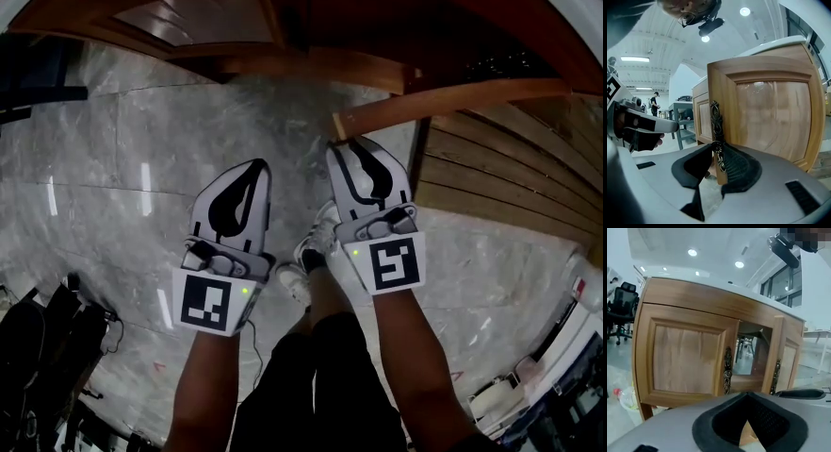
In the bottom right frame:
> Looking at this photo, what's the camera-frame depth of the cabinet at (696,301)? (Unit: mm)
250
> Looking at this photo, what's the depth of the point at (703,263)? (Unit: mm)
4846
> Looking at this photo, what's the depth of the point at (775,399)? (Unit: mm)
73
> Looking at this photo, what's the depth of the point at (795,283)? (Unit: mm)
2671
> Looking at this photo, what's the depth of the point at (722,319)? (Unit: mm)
259
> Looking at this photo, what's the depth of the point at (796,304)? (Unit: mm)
2626
